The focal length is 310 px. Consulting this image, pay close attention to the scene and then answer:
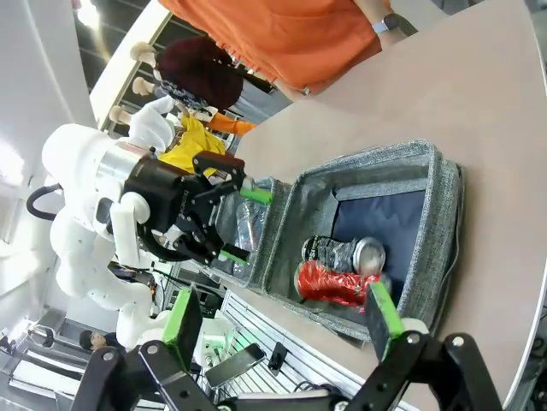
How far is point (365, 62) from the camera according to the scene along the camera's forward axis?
62.4cm

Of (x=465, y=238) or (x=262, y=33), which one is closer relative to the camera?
(x=465, y=238)

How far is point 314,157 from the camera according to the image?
682 mm

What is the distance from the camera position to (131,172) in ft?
1.120

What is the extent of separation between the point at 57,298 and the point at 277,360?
17.738 ft

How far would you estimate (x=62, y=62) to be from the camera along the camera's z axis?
8.643 ft

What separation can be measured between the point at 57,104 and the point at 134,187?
380.5 centimetres

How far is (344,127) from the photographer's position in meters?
0.611

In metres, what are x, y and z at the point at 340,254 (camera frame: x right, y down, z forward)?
(0.091, 0.059, 0.413)

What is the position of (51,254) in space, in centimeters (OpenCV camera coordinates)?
(-364.9, 70.7, 414.9)

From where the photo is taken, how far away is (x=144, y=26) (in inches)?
140.36

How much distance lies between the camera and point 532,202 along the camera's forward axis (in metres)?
0.236

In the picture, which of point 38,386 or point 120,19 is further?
point 120,19

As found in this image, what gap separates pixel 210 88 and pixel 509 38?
2.079 meters

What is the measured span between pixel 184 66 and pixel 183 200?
1933 mm

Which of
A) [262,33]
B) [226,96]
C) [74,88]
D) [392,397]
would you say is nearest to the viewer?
[392,397]

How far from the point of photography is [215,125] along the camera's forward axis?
3.077 metres

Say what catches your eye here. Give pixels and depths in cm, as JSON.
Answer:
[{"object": "basket", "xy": [376, 167], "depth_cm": 39.3}, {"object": "red can", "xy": [328, 284], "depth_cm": 40.4}]
